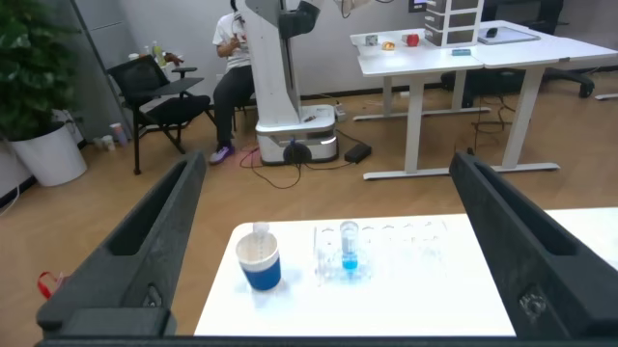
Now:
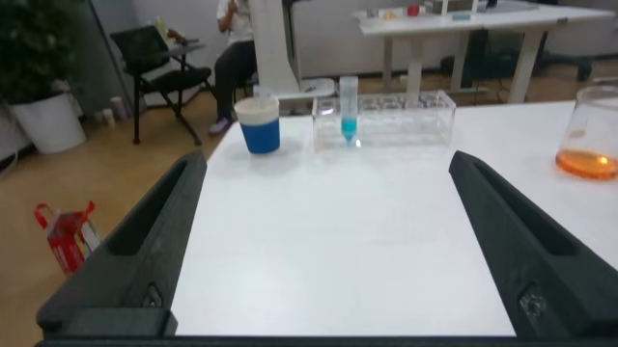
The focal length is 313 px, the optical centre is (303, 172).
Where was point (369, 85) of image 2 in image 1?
[370, 102]
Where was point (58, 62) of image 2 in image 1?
[56, 97]
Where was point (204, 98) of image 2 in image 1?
[203, 120]
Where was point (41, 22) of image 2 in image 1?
[38, 60]
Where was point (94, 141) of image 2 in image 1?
[95, 170]
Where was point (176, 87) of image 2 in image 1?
[175, 121]
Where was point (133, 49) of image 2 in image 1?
[131, 83]
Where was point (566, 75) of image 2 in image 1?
[568, 91]
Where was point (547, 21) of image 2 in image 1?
[548, 61]
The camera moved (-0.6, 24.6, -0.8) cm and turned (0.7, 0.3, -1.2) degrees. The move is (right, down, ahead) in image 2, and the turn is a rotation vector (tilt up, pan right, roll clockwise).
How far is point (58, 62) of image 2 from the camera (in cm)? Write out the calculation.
Same point in image 1: (56, 97)
Lens distortion: small
Corrected for the turn = (56, 97) rotated by (-0.7, -0.3, 1.2) degrees = (56, 96)
Parallax in y = 96 - 62 = 34 px
Pixels from centre = 96 - 172 = -76 px
Depth = (focal length * move down - pixels from centre * move ahead) / parallax = (313 * 24.6 - (-76) * (-0.8)) / 34 = (7699.8 - 60.8) / 34 = 7639 / 34 = 224.7 cm
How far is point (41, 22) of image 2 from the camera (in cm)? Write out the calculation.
Same point in image 1: (38, 60)
Lens distortion: small
Corrected for the turn = (38, 60) rotated by (-0.7, -0.3, 1.2) degrees = (39, 58)
Parallax in y = 58 - 22 = 36 px
Pixels from centre = 58 - 172 = -114 px
Depth = (focal length * move down - pixels from centre * move ahead) / parallax = (313 * 24.6 - (-114) * (-0.8)) / 36 = (7699.8 - 91.2) / 36 = 7608.6 / 36 = 211.4 cm
